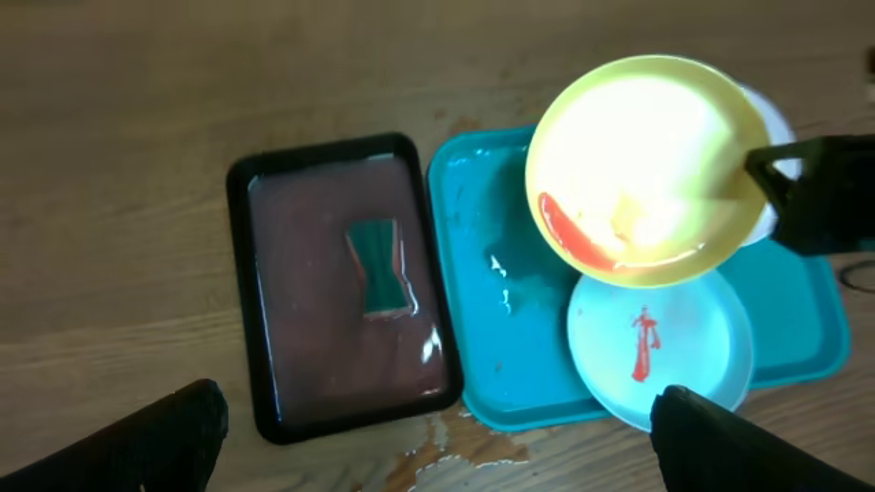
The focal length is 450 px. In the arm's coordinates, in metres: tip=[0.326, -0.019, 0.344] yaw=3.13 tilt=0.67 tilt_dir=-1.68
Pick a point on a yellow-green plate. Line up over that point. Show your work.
Yellow-green plate: at (643, 163)
Going straight down, the gripper lands at: (408, 356)
Offset right in the picture ≈ 0.188 m
Offset up in the picture ≈ 0.160 m
Picture right, in the arm's axes = (cos(yaw), sin(yaw)) = (cos(3.13), sin(3.13)) = (-1.000, 0.012)
Picture up, in the arm's axes = (-sin(yaw), cos(yaw)) = (-0.012, -1.000)
Move = offset right × picture right + offset up × picture up = 0.188 × (-1.000, 0.012) + 0.160 × (-0.012, -1.000) = (-0.190, -0.158) m
Goal = tip + move = (0.326, -0.019) + (-0.190, -0.158) = (0.136, -0.177) m
Distance to move = √((-0.190)² + (-0.158)²) = 0.247 m
Lined up before moving (within 0.02 m)? 0.247 ≥ 0.02, so no
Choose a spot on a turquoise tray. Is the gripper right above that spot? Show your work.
Turquoise tray: at (477, 286)
Going straight down, the gripper lands at: (408, 356)
Offset right in the picture ≈ 0.069 m
Offset up in the picture ≈ 0.071 m
Picture right, in the arm's axes = (cos(yaw), sin(yaw)) = (cos(3.13), sin(3.13)) = (-1.000, 0.012)
Picture up, in the arm's axes = (-sin(yaw), cos(yaw)) = (-0.012, -1.000)
Move = offset right × picture right + offset up × picture up = 0.069 × (-1.000, 0.012) + 0.071 × (-0.012, -1.000) = (-0.070, -0.070) m
Goal = tip + move = (0.326, -0.019) + (-0.070, -0.070) = (0.256, -0.089) m
Distance to move = √((-0.070)² + (-0.070)²) = 0.099 m
Lined up (within 0.02 m)? 0.099 ≥ 0.02, so no
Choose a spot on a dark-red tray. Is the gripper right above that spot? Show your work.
Dark-red tray: at (295, 357)
Going straight down, the gripper lands at: (408, 356)
Offset right in the picture ≈ -0.108 m
Offset up in the picture ≈ -0.001 m
Picture right, in the arm's axes = (cos(yaw), sin(yaw)) = (cos(3.13), sin(3.13)) = (-1.000, 0.012)
Picture up, in the arm's axes = (-sin(yaw), cos(yaw)) = (-0.012, -1.000)
Move = offset right × picture right + offset up × picture up = -0.108 × (-1.000, 0.012) + (-0.001) × (-0.012, -1.000) = (0.108, 0.000) m
Goal = tip + move = (0.326, -0.019) + (0.108, 0.000) = (0.434, -0.019) m
Distance to move = √(0.108² + 0.000²) = 0.108 m
Lined up (within 0.02 m)? 0.108 ≥ 0.02, so no
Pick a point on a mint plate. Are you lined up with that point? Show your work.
Mint plate: at (662, 347)
Going straight down, the gripper lands at: (408, 356)
Offset right in the picture ≈ 0.255 m
Offset up in the picture ≈ 0.010 m
Picture right, in the arm's axes = (cos(yaw), sin(yaw)) = (cos(3.13), sin(3.13)) = (-1.000, 0.012)
Picture up, in the arm's axes = (-sin(yaw), cos(yaw)) = (-0.012, -1.000)
Move = offset right × picture right + offset up × picture up = 0.255 × (-1.000, 0.012) + 0.010 × (-0.012, -1.000) = (-0.255, -0.007) m
Goal = tip + move = (0.326, -0.019) + (-0.255, -0.007) = (0.071, -0.026) m
Distance to move = √((-0.255)² + (-0.007)²) = 0.255 m
Lined up (within 0.02 m)? 0.255 ≥ 0.02, so no
